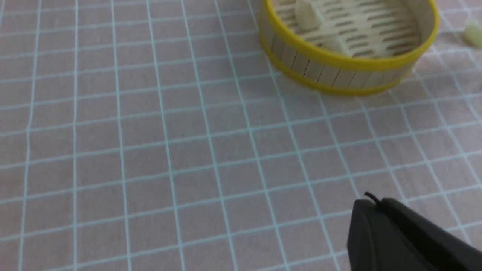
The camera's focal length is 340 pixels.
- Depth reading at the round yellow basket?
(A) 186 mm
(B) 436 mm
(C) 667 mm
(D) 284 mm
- (B) 436 mm
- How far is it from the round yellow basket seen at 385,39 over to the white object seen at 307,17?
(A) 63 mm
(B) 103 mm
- (B) 103 mm
